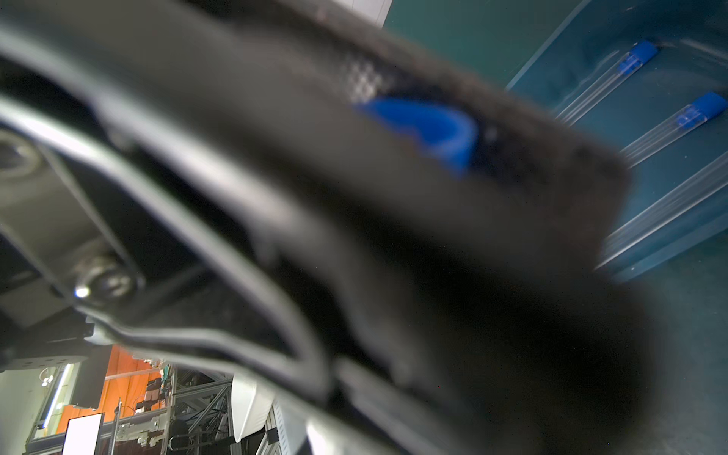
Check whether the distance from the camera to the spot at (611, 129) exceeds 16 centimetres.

yep

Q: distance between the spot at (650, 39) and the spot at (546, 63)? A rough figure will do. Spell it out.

eight centimetres

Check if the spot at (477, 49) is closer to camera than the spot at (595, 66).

nope

